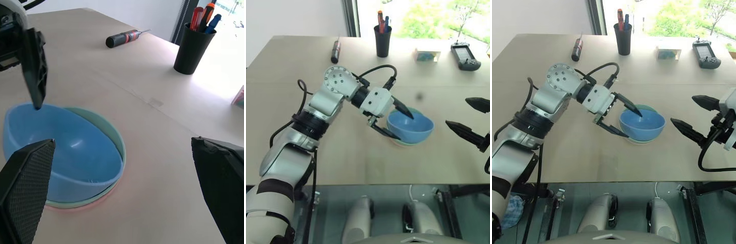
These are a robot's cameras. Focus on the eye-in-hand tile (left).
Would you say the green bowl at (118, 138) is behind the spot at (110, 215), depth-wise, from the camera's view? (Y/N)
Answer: Y
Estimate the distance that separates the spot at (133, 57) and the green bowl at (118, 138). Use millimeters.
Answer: around 379 millimeters
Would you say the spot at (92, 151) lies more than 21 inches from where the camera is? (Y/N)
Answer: N
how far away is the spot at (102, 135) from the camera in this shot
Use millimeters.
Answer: around 280 millimeters
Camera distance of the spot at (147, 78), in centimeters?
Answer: around 51.9 centimeters
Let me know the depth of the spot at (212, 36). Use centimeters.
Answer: around 50.0 centimeters
